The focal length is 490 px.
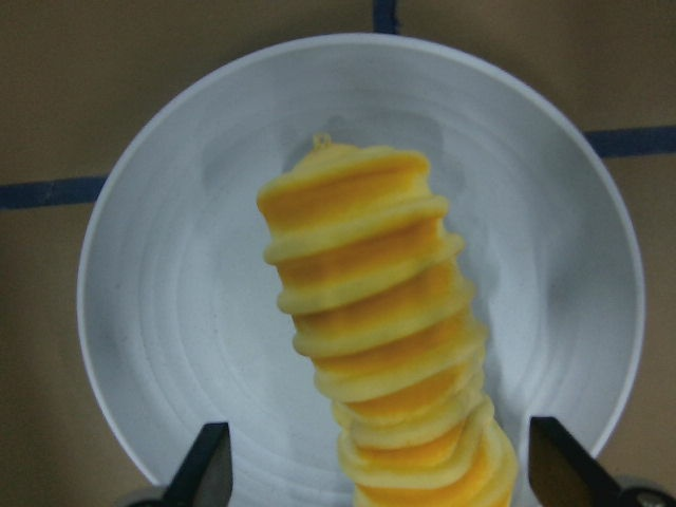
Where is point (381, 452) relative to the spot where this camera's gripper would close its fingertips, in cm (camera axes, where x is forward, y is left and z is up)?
(0.1, -0.2, -0.7)

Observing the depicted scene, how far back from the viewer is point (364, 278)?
148 mm

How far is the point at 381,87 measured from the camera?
17.6 centimetres

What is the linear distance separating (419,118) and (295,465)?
0.154 m

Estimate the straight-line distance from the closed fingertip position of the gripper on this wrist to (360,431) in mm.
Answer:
6

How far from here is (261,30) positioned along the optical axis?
0.580 feet

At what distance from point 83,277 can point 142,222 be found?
0.092 ft

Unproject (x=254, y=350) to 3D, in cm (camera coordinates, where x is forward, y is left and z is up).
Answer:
(20.2, 3.7, -4.1)

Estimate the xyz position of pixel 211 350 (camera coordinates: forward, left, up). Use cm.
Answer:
(20.4, 5.5, -4.2)

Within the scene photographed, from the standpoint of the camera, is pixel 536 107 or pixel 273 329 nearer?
pixel 536 107

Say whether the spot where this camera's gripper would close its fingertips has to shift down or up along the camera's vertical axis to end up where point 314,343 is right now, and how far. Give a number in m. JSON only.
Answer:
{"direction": "up", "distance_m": 0.030}

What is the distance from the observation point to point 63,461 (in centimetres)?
22.1

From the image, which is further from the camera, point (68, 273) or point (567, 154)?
point (68, 273)

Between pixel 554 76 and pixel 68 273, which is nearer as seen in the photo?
pixel 554 76

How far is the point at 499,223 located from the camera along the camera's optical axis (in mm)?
186

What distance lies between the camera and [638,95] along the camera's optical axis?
0.574 feet

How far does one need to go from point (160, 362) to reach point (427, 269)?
0.394 ft

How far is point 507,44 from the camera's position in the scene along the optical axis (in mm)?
173

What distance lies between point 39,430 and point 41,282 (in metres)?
0.070

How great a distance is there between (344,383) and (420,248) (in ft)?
0.163

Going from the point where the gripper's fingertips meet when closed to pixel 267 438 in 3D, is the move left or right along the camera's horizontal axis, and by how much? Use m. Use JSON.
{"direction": "left", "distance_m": 0.044}

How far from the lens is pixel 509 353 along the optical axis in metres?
0.198

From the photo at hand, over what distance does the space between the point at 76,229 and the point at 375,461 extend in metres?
0.146

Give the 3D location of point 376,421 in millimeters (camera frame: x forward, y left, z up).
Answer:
(157, -10, -55)

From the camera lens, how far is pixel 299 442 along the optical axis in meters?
0.211
